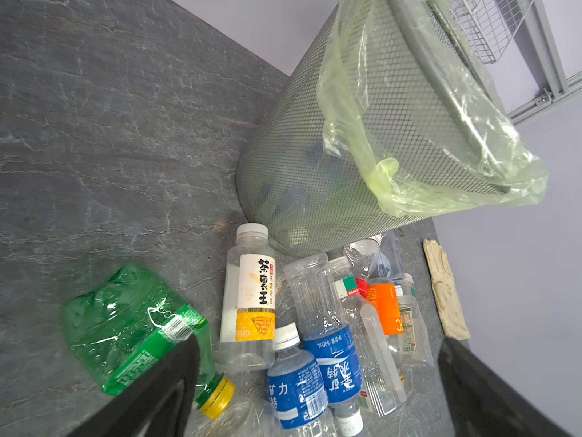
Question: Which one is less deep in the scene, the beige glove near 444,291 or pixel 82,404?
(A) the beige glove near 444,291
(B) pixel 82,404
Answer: B

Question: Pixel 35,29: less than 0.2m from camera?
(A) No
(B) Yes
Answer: A

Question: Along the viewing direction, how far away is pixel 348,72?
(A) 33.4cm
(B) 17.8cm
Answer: B

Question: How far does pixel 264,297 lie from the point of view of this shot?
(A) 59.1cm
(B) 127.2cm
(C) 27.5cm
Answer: C

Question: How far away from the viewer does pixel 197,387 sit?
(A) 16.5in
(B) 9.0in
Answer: B

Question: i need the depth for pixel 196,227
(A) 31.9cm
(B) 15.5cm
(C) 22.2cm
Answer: A

